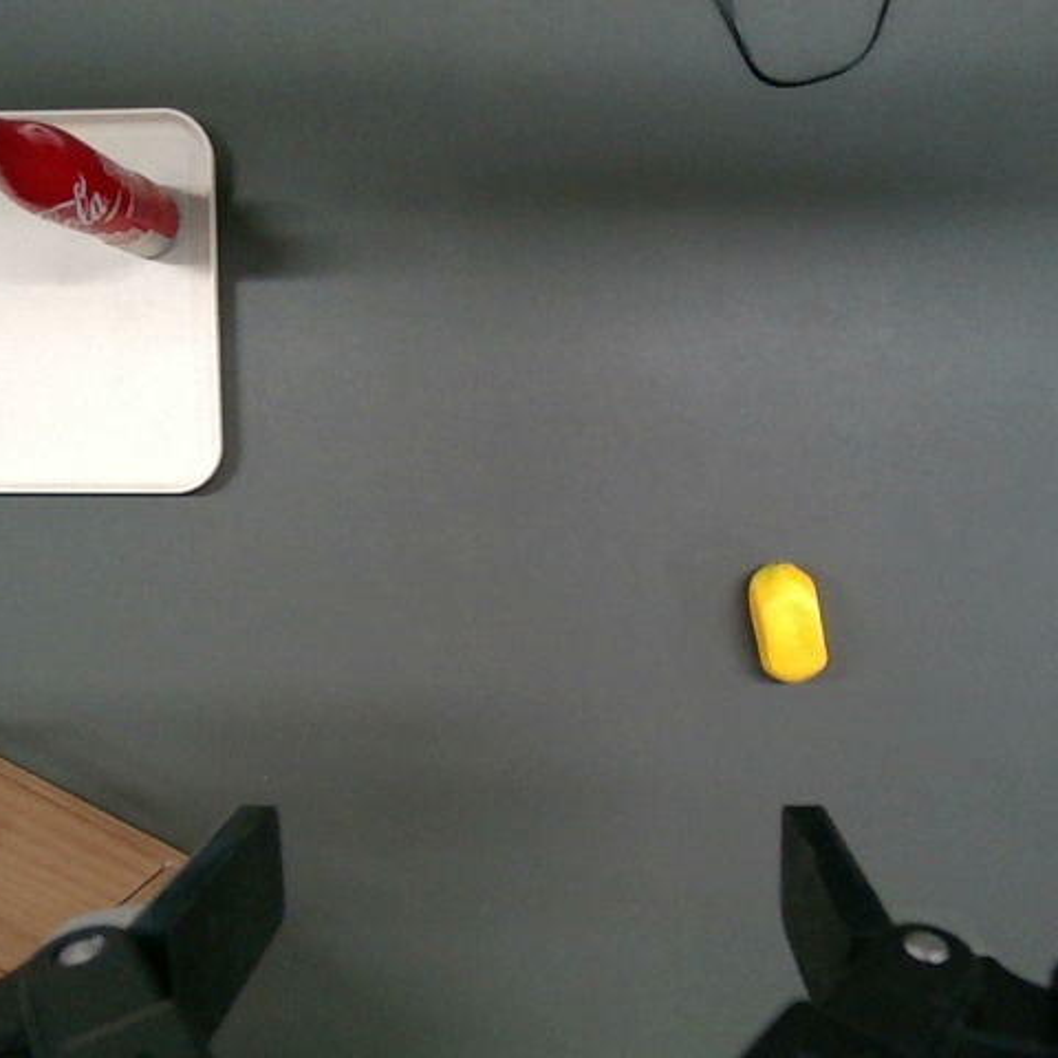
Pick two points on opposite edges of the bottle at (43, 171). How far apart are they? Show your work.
True span ≈ 4.9 cm
Edge pixels: (24, 209), (63, 132)
Apparent span = sqrt((63 - 24)^2 + (209 - 132)^2) = 86 px
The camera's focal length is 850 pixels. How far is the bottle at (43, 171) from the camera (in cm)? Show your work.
Depth = focal length * true span / apparent span = 850 * 4.9 / 86 = 48.4 cm
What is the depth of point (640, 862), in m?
0.618
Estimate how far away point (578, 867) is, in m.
0.620
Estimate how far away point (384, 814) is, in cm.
62.4
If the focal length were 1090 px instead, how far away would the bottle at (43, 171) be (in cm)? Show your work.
Depth = focal length * true span / apparent span = 1090 * 4.9 / 86 = 62.1 cm
